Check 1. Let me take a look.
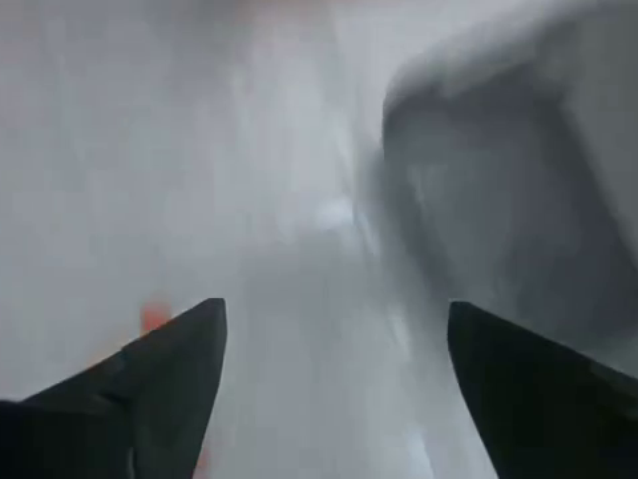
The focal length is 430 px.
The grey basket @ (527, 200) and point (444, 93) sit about 0.08 m from each other.
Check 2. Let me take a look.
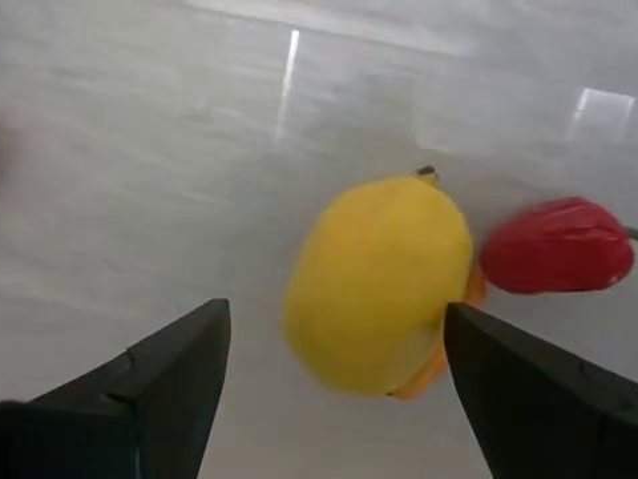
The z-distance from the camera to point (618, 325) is 0.16 m.
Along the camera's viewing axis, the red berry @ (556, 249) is 0.13 m out.
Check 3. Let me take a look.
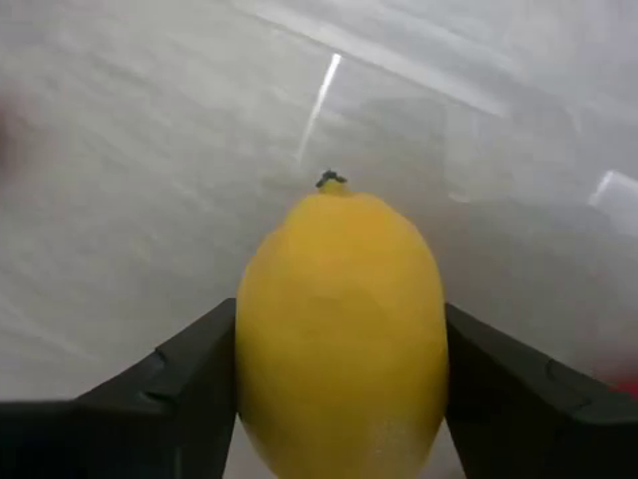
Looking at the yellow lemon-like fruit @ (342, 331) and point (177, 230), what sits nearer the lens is the yellow lemon-like fruit @ (342, 331).
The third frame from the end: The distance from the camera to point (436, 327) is 0.28 m.
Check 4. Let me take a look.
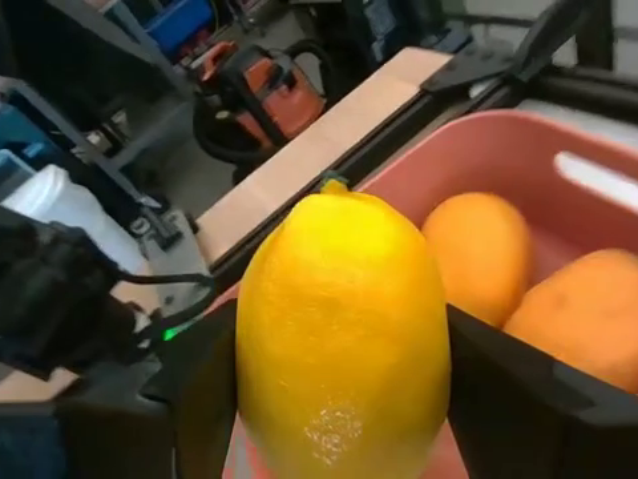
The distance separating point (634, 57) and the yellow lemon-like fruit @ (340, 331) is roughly 1.83 m.
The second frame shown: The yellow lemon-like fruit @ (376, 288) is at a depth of 0.12 m.
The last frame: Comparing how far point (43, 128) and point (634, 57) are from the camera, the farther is point (43, 128).
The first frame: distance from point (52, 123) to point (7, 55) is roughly 0.05 m
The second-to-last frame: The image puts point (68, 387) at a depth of 0.15 m.
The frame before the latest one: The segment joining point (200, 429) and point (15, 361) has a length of 0.12 m.
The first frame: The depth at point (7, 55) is 0.27 m.
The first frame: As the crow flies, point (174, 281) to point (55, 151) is 0.11 m.
